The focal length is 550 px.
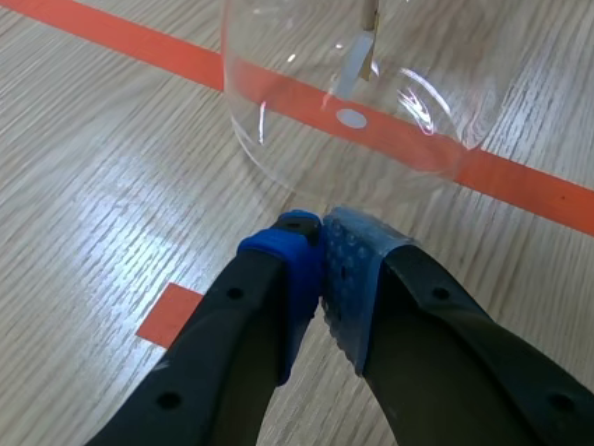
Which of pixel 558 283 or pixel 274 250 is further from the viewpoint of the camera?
pixel 558 283

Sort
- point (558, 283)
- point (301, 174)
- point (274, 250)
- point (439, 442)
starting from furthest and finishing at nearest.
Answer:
point (301, 174), point (558, 283), point (274, 250), point (439, 442)

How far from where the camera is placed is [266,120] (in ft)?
0.700

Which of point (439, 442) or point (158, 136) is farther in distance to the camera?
point (158, 136)

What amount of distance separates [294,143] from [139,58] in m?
0.084

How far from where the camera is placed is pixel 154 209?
190mm

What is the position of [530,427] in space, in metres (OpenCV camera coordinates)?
(0.032, 0.028, 0.075)

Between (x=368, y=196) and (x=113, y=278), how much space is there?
9.0 cm

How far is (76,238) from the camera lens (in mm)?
183

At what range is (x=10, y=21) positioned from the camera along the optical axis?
0.247 m

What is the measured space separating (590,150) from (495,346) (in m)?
0.149

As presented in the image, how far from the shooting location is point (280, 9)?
0.255m

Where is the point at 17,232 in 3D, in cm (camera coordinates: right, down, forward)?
(-9.5, 0.3, 18.3)

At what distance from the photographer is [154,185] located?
7.72 inches

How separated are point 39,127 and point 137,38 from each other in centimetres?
6.3

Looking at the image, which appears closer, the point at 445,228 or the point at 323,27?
the point at 445,228

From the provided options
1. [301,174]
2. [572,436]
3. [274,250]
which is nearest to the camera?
[572,436]

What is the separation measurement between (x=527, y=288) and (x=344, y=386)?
0.067 meters

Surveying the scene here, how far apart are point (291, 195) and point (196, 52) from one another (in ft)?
0.291

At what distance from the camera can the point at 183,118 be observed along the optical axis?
0.215 meters

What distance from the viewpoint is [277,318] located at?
119 mm

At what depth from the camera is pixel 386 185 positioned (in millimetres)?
198

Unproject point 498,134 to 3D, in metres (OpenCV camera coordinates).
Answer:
(0.077, -0.034, 0.213)
